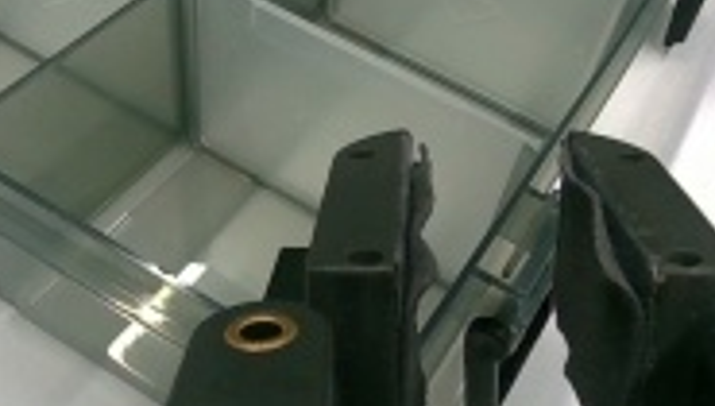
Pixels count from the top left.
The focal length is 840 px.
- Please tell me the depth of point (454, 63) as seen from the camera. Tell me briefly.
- The depth is 18.3 cm.
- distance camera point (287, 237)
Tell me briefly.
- Somewhere near 15.5 cm.
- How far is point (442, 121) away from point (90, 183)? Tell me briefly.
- My estimate is 6.1 cm.
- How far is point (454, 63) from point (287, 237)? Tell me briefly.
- About 5.7 cm.
